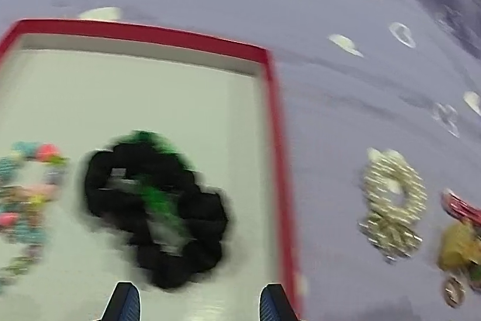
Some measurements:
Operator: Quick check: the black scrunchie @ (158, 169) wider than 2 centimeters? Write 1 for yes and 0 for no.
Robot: 1
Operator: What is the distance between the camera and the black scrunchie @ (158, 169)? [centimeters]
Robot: Maybe 18.8 centimeters.
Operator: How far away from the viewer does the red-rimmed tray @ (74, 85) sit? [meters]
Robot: 0.248 meters, roughly.
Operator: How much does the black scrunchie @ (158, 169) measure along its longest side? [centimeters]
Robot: Roughly 8.3 centimeters at its longest.
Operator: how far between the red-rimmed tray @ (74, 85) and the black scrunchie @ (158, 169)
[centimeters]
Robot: That's roughly 11.7 centimeters.
